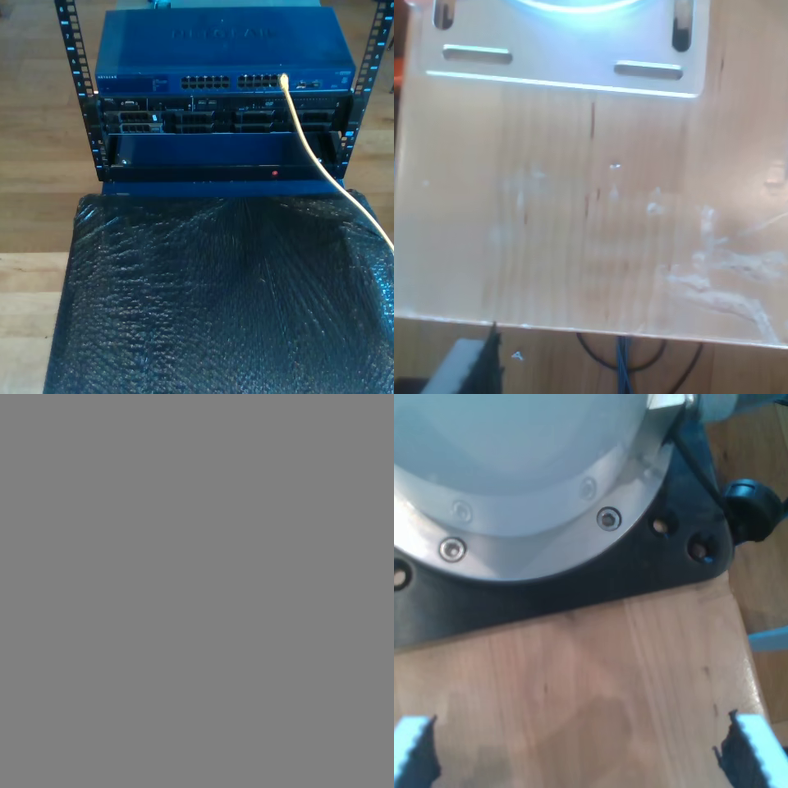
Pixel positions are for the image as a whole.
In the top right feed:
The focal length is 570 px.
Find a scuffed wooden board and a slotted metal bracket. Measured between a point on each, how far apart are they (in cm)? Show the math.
Scuffed wooden board: at (638, 230), depth ≈ 26.3 cm
Slotted metal bracket: at (559, 57), depth ≈ 25.6 cm
Difference in the image plane ≈ 8.5 cm
Depth difference = 26.3 - 25.6 = 0.7 cm
Total distance = √(difference in the image plane² + depth difference²) = √(8.5² + 0.7²) = 8.5 cm
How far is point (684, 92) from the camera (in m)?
0.259
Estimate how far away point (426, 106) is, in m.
0.260
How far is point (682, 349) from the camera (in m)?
1.040
